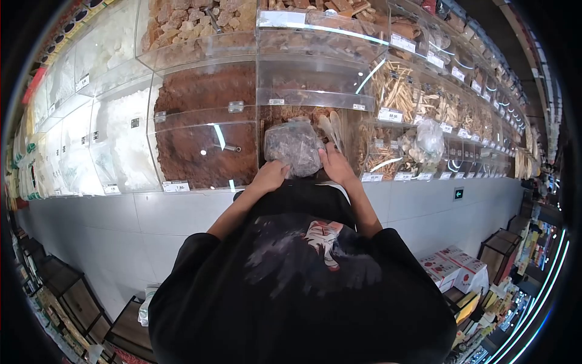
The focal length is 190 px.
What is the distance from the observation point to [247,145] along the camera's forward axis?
525 mm

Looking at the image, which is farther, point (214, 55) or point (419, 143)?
point (419, 143)

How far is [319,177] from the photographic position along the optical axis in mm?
650

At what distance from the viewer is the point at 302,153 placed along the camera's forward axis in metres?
0.536

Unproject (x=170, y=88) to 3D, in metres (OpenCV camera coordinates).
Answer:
(-0.371, -0.305, 0.440)

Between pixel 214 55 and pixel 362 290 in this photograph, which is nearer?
pixel 362 290

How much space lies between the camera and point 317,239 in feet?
0.931

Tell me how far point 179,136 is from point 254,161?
25.0cm

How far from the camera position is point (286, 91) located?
0.639m

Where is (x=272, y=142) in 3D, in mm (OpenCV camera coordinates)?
(-46, -130, 541)

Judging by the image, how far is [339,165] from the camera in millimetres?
505

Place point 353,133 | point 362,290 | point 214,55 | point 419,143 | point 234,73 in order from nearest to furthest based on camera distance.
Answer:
1. point 362,290
2. point 214,55
3. point 234,73
4. point 419,143
5. point 353,133

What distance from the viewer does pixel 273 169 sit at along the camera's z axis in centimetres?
48.3

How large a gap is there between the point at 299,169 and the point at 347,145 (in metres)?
0.277

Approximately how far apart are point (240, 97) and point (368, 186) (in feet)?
4.434

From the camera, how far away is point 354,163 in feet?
2.337

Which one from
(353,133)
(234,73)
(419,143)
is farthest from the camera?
(353,133)

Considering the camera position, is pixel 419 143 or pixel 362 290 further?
pixel 419 143

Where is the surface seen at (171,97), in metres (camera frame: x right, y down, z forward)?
(-0.357, -0.272, 0.440)

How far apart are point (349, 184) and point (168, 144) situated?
0.546m

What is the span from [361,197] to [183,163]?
0.524 m

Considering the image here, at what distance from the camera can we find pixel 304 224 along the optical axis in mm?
323

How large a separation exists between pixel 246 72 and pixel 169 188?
43.5 cm
